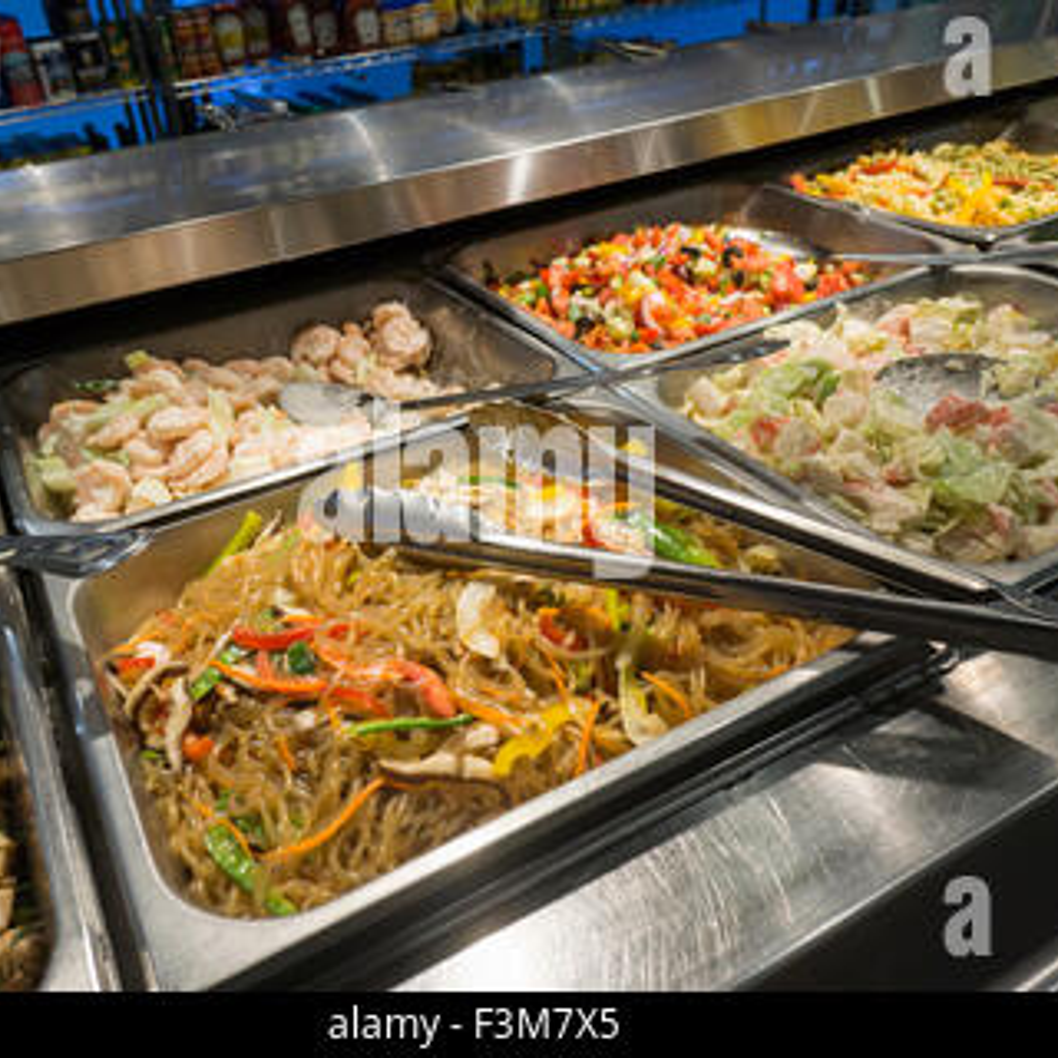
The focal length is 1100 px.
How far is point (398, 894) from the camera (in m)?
0.448
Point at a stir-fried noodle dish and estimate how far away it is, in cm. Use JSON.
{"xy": [418, 689], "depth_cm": 55.5}
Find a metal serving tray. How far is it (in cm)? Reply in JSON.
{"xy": [414, 881], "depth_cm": 45.1}
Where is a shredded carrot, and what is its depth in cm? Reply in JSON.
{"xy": [328, 828], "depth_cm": 51.2}
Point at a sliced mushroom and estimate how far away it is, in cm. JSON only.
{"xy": [451, 758], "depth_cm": 52.6}
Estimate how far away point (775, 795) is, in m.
0.509
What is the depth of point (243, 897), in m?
0.492
